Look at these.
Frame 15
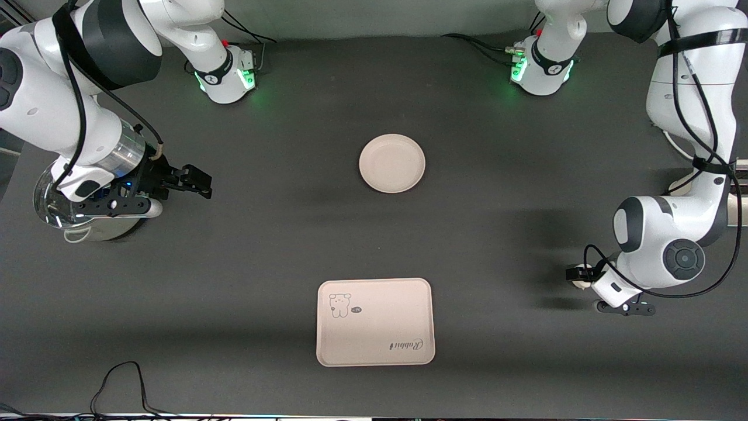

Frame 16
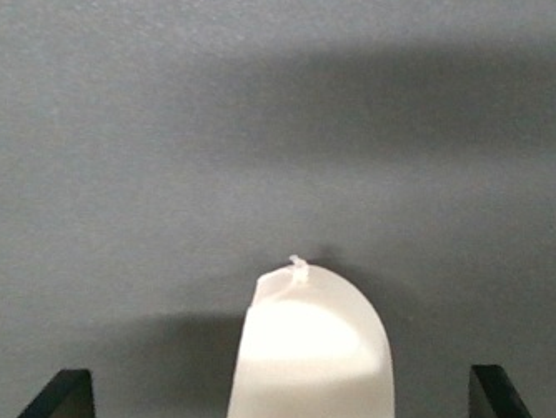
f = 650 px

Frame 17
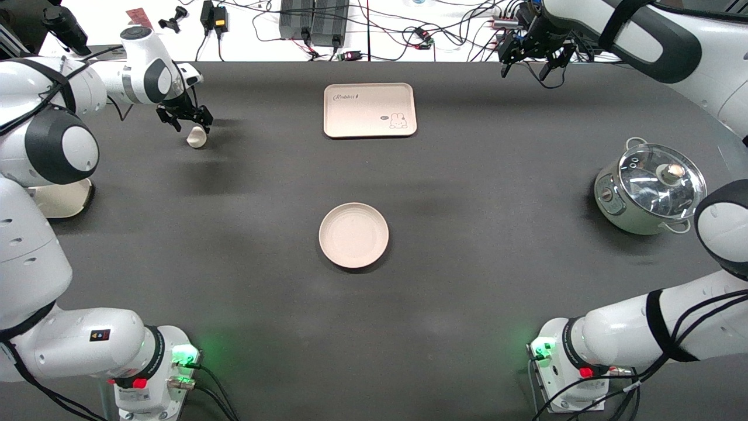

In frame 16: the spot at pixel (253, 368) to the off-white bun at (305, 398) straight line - 0.6 inches
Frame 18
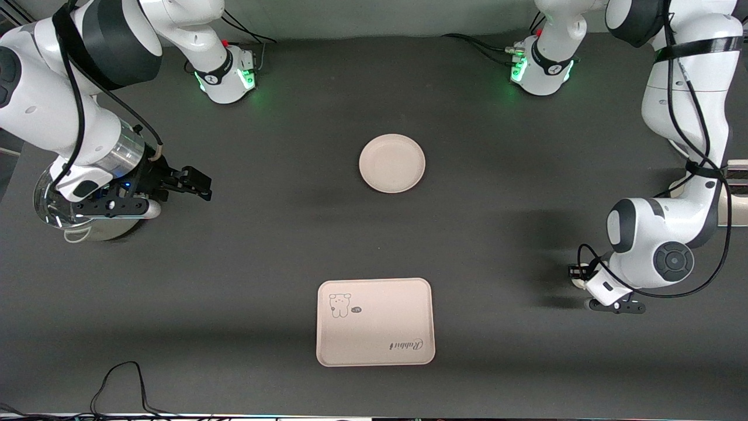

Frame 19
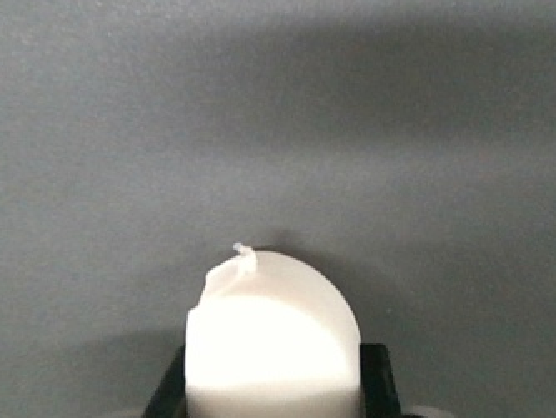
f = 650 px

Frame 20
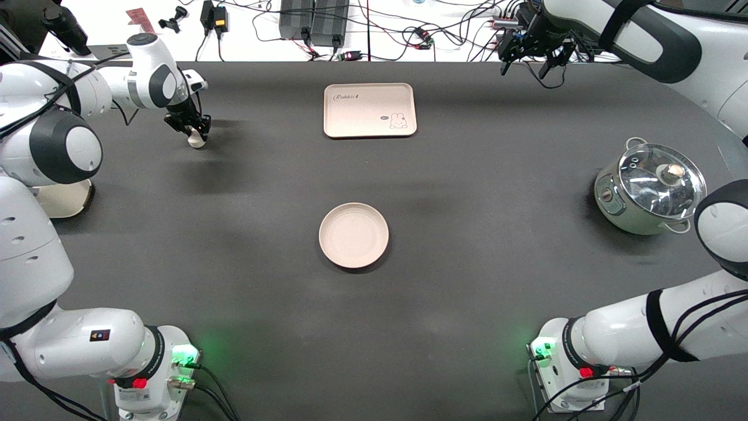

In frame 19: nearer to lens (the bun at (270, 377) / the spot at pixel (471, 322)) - the bun at (270, 377)
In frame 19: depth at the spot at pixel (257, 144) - 6.1 inches
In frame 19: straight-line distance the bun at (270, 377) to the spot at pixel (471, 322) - 2.3 inches
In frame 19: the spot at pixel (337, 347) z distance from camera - 5.6 inches
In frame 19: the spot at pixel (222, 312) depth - 5.6 inches
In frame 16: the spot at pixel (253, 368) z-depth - 6.4 inches
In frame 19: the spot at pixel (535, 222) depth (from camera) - 6.1 inches
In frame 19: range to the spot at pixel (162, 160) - 6.2 inches
